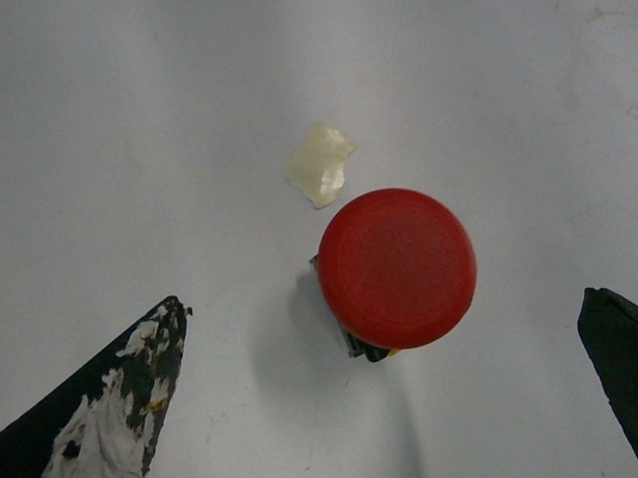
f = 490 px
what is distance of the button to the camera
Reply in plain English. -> Measured from the camera, the button is 108 millimetres away.
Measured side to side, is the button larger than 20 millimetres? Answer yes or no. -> yes
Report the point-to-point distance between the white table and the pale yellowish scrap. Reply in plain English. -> From the white table to the pale yellowish scrap it is 83 millimetres.
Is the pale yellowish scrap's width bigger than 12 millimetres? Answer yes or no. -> yes
